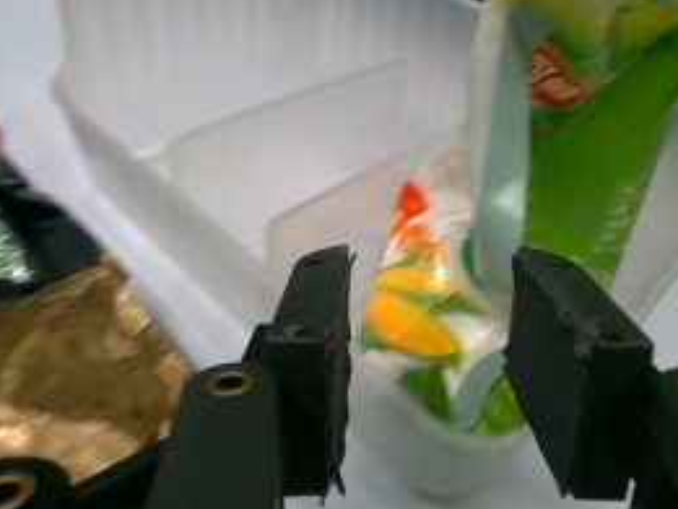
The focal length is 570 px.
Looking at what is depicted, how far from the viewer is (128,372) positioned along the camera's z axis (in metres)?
0.17

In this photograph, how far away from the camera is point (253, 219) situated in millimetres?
243

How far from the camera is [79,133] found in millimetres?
231

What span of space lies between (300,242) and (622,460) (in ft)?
0.39

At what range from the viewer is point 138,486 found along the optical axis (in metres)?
0.07

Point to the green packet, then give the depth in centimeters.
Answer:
(593, 120), 16.2 centimeters

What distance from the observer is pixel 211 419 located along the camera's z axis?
6.3 centimetres

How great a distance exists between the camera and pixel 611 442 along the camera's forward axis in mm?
73

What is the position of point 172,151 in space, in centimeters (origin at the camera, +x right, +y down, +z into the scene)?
(-5.5, -3.4, 19.2)

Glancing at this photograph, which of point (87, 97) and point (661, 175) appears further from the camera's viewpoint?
point (87, 97)

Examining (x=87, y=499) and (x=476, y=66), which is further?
(x=476, y=66)

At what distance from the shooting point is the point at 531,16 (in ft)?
0.35

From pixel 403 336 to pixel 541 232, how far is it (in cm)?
5.2

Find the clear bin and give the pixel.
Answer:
(216, 105)

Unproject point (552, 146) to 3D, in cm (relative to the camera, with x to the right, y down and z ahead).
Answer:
(6.2, -3.1, 16.1)

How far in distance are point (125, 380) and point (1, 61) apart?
10.32 inches

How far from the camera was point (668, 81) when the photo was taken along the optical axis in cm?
16.6

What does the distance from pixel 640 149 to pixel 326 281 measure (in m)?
0.13

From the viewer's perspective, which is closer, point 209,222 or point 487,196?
point 487,196
